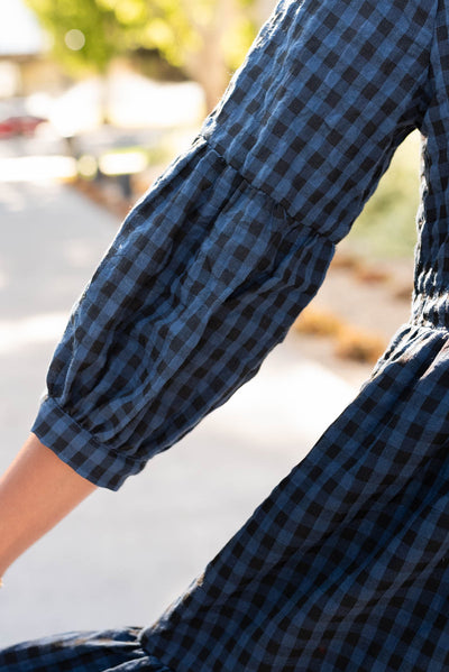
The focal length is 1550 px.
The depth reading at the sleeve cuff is 1.50 meters.
